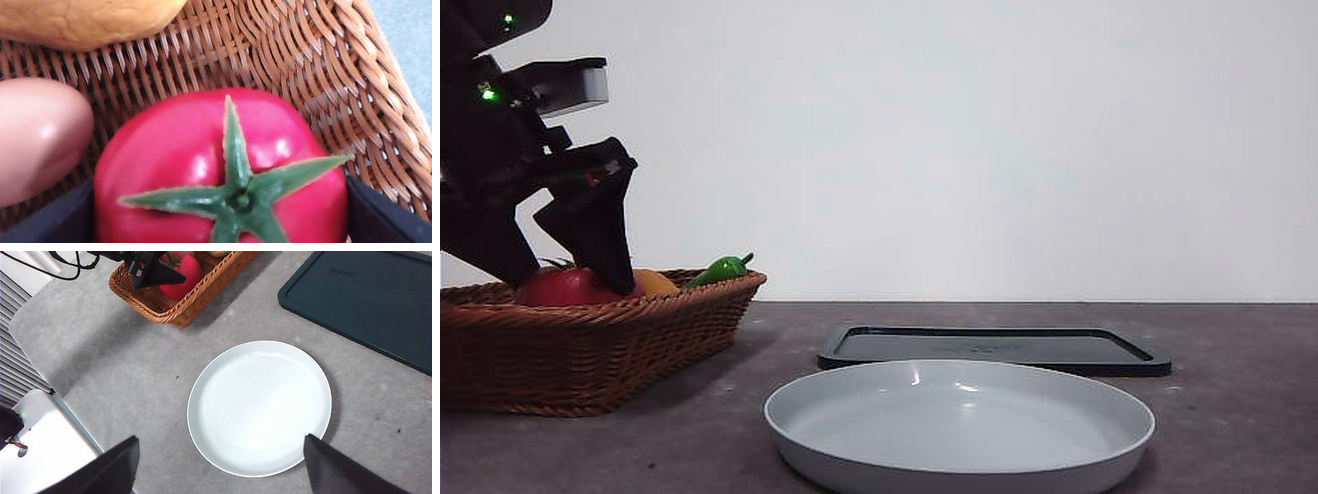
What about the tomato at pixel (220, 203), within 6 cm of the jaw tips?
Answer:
Yes
